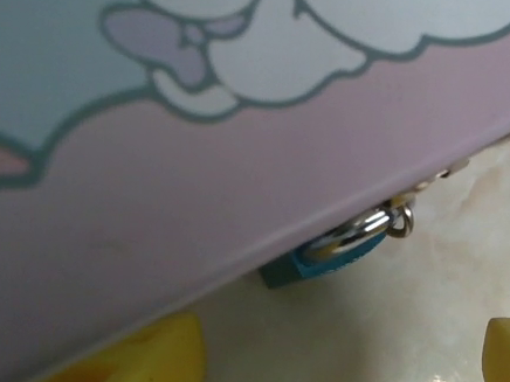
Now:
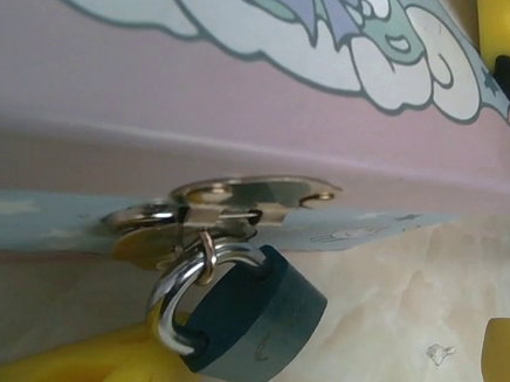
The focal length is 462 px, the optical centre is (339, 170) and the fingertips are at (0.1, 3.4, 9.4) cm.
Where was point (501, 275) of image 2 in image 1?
out of view
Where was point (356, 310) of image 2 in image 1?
[491, 171]
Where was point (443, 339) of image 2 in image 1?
out of view
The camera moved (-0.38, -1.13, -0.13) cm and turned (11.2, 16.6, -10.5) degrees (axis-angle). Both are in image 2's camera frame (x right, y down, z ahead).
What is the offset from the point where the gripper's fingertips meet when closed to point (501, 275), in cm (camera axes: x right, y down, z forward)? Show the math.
Same point in image 1: out of view, so can't triangulate
Depth: about 21.9 cm
Right of the camera = (x - centre x) * depth / focal length = (501 - 339) * 21.9 / 462 = 7.7 cm
Down from the camera = (y - centre y) * depth / focal length = (275 - 170) * 21.9 / 462 = 5.0 cm
Offset = (right, down, depth) - fingertips = (7.7, 5.0, 21.9) - (0.1, 3.4, 9.4) = (7.6, 1.6, 12.5) cm
Is that point where the fingertips would close? no
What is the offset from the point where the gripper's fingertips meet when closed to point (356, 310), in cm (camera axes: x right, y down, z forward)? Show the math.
Same point in image 1: (491, 171)
Lens distortion: small
With the camera's turn undone = (491, 171) rotated by (-11.2, -16.6, 10.5) degrees = (343, 275)
Disparity in y = 275 - 310 = -35 px
Pixels from centre = 275 - 170 = 105 px
Depth = (focal length * move down - pixels from centre * move ahead) / disparity = (462 * (-1.13) - 105 * (-0.13)) / (-35) = (-522.06 - (-13.65)) / (-35) = -508.41 / (-35) = 14.5 cm
Right of the camera = (x - centre x) * depth / focal length = (356 - 339) * 14.5 / 462 = 0.5 cm
Down from the camera = (y - centre y) * depth / focal length = (310 - 170) * 14.5 / 462 = 4.4 cm
Offset = (right, down, depth) - fingertips = (0.5, 4.4, 14.5) - (0.1, 3.4, 9.4) = (0.4, 1.0, 5.1) cm
Is that point where the fingertips would close? no
